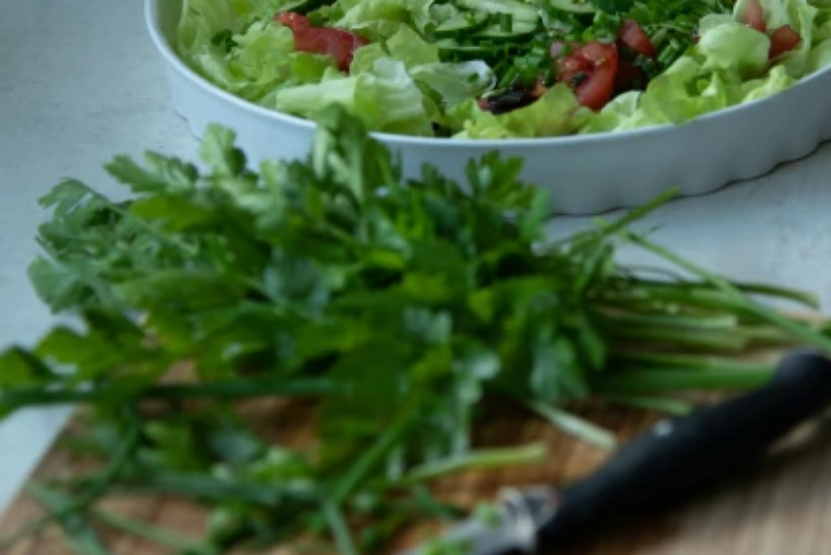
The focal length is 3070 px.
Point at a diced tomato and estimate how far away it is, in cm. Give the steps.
Pixel: (322, 39)
Edge pixels: (277, 19), (354, 51)
Apparent size = sqrt((354 - 277)^2 + (51 - 19)^2) = 83 px
Physical size ≈ 3.1 cm
Depth = focal length * physical size / apparent size = 3070 * 3.1 / 83 = 114.7 cm
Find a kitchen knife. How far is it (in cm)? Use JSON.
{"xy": [600, 495], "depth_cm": 89.5}
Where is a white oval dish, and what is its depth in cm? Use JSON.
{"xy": [608, 153], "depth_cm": 106.8}
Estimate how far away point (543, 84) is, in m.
1.108
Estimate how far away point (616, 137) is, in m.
1.065
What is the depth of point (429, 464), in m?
0.924
